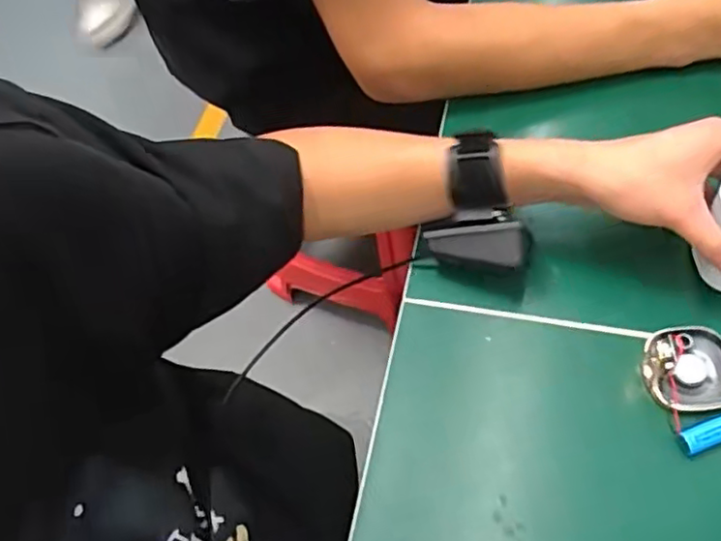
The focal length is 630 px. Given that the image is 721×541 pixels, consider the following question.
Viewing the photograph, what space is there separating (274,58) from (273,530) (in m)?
0.457

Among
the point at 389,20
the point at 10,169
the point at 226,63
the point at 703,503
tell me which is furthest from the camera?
the point at 226,63

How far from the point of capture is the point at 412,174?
40.7cm

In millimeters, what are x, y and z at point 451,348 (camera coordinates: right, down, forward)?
(61, 52, 416)

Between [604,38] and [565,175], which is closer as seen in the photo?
[565,175]

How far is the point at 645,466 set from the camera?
36.5cm

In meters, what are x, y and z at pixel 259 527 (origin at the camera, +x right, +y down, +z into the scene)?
(-0.073, 0.191, 0.481)

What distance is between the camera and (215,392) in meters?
0.564

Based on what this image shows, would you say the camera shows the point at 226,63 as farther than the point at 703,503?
Yes

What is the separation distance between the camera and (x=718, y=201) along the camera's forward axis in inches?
14.81

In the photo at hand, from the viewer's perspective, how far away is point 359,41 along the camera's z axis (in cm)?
49.9

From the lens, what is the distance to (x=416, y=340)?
420 millimetres

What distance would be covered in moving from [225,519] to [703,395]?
33.8 cm

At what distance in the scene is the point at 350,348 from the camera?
1.278 meters

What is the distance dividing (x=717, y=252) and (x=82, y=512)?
36.8cm

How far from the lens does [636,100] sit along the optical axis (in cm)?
52.7

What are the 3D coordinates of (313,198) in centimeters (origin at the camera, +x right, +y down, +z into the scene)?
(-3.0, -4.7, 41.5)

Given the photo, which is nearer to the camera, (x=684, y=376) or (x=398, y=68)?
(x=684, y=376)

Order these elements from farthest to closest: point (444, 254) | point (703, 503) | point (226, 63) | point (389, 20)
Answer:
point (226, 63) → point (389, 20) → point (444, 254) → point (703, 503)

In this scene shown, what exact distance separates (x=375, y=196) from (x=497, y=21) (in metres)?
0.190

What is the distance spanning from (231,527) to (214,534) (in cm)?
1.5

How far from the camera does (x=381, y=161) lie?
413mm

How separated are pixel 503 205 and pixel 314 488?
275mm
